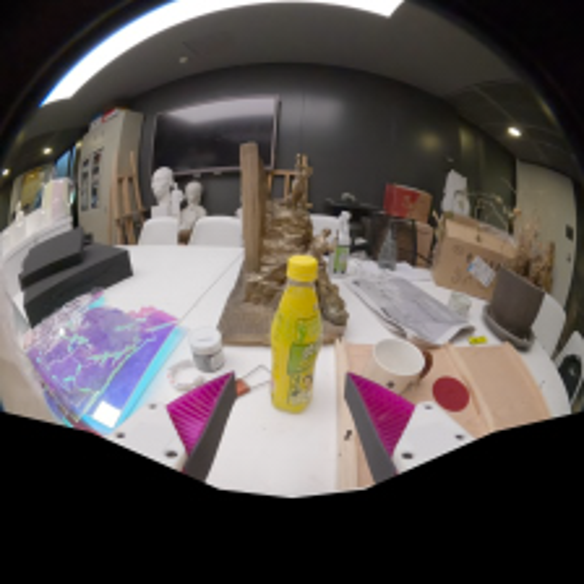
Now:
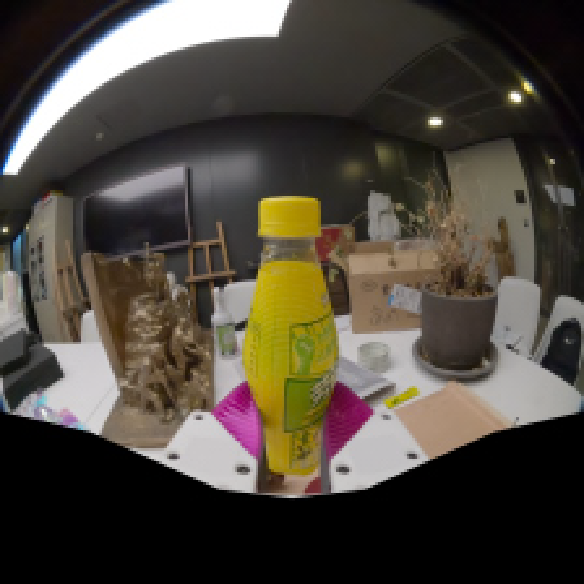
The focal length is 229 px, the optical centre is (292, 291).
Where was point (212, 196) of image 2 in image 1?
[300, 131]
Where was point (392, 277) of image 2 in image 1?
[476, 250]
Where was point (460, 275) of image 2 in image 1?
[527, 266]
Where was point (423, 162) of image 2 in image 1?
[498, 161]
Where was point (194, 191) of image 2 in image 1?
[282, 123]
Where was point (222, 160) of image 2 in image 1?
[315, 101]
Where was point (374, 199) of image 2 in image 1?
[452, 177]
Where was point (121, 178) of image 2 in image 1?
[202, 99]
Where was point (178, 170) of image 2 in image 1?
[269, 101]
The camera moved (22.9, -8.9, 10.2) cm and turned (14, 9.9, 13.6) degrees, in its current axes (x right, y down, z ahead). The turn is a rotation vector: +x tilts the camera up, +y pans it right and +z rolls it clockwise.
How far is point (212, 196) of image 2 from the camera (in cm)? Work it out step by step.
Same point in image 1: (300, 131)
Lens distortion: too large to triangulate
Depth by eye ≈ 215.9 cm
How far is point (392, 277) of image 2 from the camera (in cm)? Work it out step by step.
Same point in image 1: (476, 250)
Lens distortion: too large to triangulate
Depth by eye ≈ 71.9 cm
